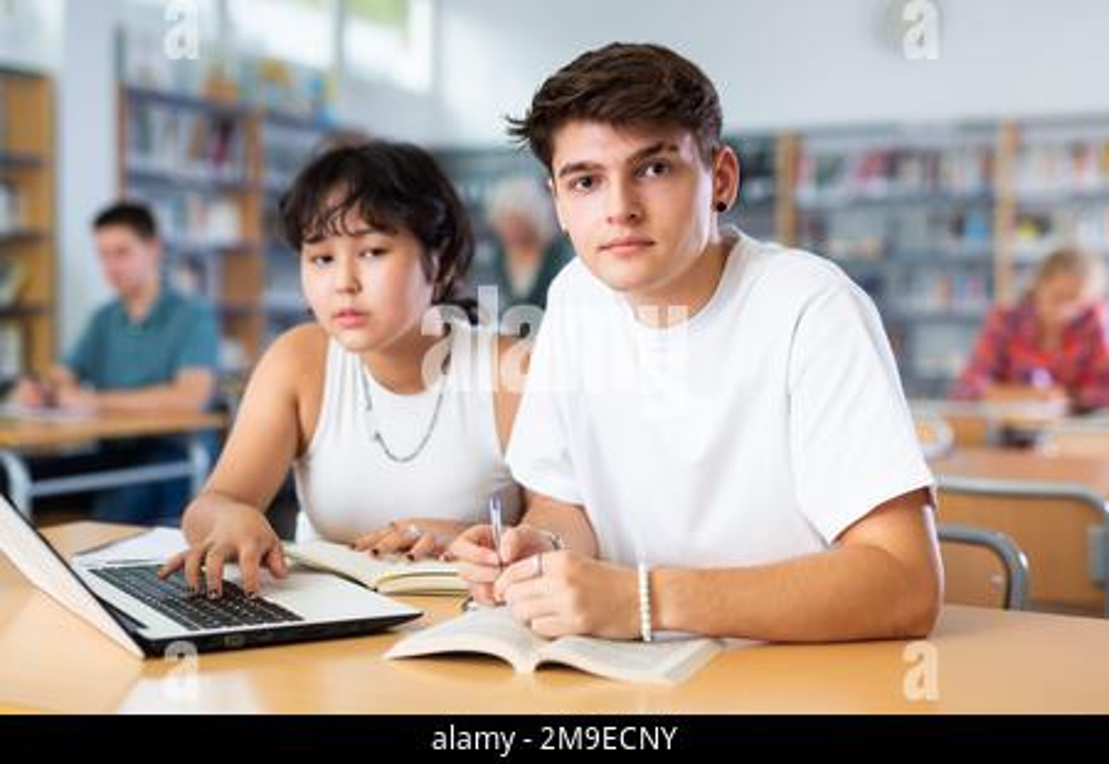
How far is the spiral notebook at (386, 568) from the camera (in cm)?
136.6
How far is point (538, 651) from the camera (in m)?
1.037
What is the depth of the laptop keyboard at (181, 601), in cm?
121.4
